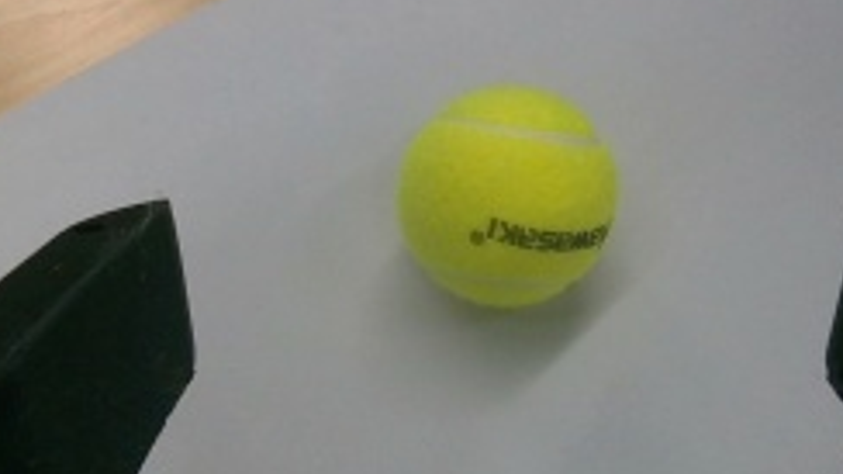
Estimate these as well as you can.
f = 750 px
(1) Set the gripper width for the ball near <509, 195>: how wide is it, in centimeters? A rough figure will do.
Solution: 6 cm.
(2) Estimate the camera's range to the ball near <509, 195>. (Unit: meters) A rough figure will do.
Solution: 0.20 m.
